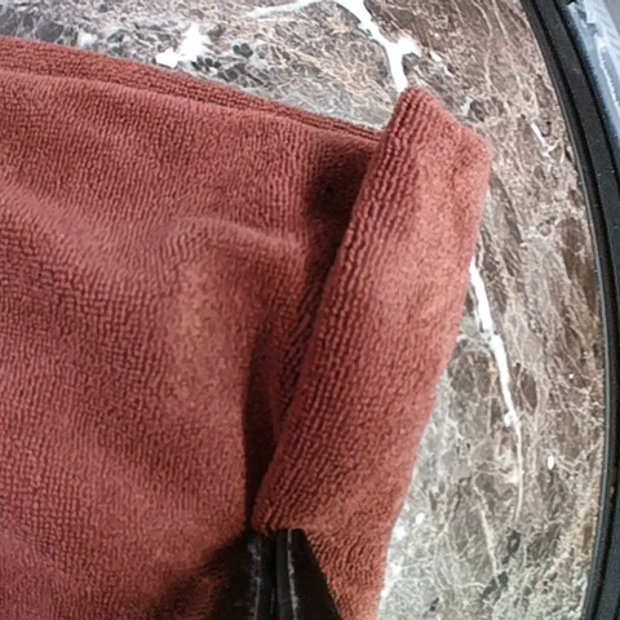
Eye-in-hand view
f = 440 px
The maroon towel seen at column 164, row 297 on the left side of the tool?
yep
Do the fingers need to come up or go down in the wrist cam's view to aim at the maroon towel?
up
Teleop check — nudging the hand 2.9 cm forward, would it still be short of the maroon towel?
nope
